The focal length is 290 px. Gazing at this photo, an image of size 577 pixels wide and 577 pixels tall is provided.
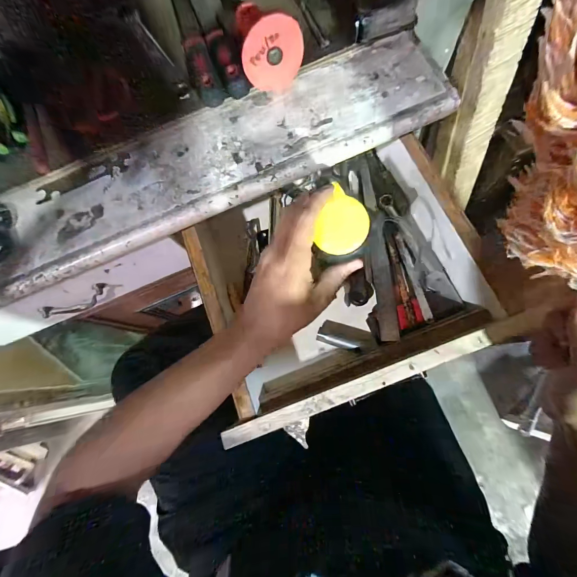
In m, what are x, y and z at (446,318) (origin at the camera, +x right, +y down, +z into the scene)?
(0.209, 0.040, 0.385)

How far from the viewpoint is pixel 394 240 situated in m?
0.435

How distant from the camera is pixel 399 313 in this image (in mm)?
403

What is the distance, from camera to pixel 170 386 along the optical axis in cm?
34.2

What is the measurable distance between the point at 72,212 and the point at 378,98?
16.58 inches

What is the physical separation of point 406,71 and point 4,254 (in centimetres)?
56.0

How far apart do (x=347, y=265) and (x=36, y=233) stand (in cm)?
40.1

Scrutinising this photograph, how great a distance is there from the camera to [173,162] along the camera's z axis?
380 mm

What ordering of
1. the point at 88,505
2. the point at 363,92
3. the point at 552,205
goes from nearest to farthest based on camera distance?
1. the point at 552,205
2. the point at 88,505
3. the point at 363,92

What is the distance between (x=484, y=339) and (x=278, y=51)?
40.4 cm

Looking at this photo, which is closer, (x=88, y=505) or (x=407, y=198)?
(x=88, y=505)

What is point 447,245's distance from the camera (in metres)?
0.388

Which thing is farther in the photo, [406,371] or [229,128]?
[229,128]

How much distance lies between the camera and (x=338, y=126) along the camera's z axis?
1.184ft

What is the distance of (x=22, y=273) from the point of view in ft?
1.234

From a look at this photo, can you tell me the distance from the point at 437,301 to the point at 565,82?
0.264 metres

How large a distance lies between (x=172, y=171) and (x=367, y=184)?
0.292m

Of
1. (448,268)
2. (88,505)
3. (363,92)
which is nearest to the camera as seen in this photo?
(88,505)

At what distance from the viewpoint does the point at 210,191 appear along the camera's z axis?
36.4 cm

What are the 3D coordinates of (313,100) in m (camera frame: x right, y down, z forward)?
(0.032, -0.240, 0.370)

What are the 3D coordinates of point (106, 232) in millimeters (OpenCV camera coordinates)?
(-231, -72, 368)

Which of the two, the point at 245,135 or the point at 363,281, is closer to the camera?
the point at 245,135

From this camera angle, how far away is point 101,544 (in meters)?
0.276
